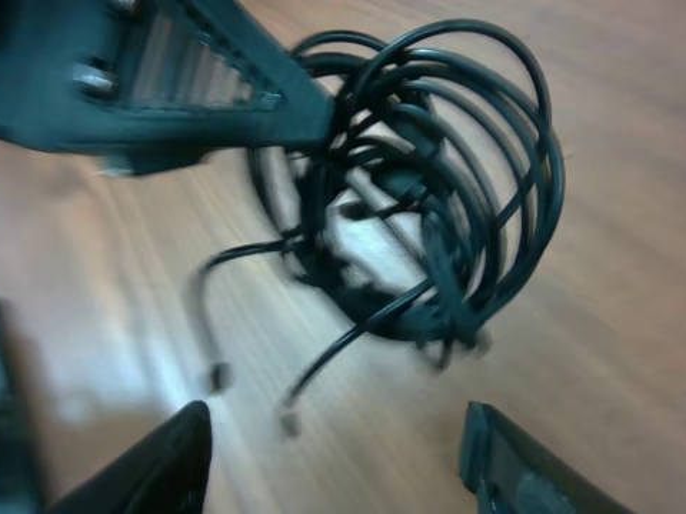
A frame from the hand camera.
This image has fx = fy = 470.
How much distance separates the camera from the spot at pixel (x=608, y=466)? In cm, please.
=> 23.9 centimetres, roughly.
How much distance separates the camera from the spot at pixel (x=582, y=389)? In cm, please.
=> 25.9 centimetres, roughly.
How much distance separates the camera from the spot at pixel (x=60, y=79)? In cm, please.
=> 10.7 centimetres, roughly.
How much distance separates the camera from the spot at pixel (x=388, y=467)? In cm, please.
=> 27.0 centimetres, roughly.
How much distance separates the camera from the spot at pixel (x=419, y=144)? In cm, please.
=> 14.5 centimetres, roughly.
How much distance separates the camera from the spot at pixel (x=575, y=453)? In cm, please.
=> 24.6 centimetres, roughly.
